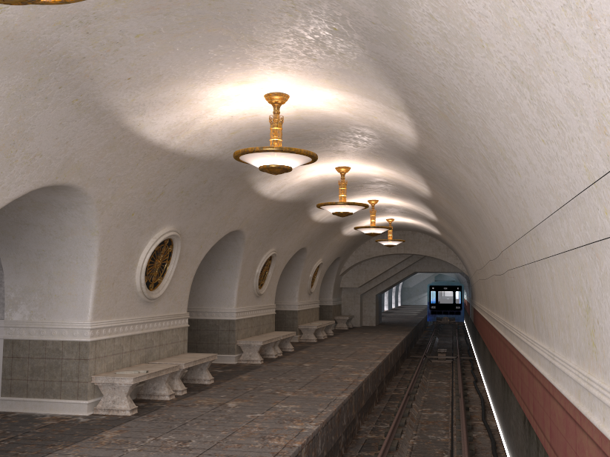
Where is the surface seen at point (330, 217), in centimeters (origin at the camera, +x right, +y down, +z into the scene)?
(71, -31, 1831)

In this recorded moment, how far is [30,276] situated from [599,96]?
8415 mm

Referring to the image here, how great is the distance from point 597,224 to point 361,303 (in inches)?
1021

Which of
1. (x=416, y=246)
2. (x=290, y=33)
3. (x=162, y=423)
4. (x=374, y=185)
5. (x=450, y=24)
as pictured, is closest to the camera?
(x=450, y=24)

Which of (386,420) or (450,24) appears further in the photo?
(386,420)

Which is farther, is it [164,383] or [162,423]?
[164,383]

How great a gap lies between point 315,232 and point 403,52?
14063mm

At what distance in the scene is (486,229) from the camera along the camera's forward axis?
29.3ft

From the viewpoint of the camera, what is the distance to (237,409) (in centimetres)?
925

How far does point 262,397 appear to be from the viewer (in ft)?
33.6

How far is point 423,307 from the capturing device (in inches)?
2169

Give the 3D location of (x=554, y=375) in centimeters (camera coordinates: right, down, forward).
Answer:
(198, 117, 513)

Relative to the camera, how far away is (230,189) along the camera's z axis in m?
11.4

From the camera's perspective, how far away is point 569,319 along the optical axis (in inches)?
170

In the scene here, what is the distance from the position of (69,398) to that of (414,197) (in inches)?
342

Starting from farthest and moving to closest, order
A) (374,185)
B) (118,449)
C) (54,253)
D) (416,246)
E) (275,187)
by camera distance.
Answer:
(416,246) → (374,185) → (275,187) → (54,253) → (118,449)

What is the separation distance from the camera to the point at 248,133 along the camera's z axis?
9363mm

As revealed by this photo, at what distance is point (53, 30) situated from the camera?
539 centimetres

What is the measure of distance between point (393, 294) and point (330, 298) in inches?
1155

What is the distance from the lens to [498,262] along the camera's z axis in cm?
935

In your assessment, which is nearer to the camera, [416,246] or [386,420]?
[386,420]

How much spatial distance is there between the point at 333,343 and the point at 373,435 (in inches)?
310

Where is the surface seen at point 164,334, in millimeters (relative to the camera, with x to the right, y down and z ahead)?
(-2362, 1782, 11137)
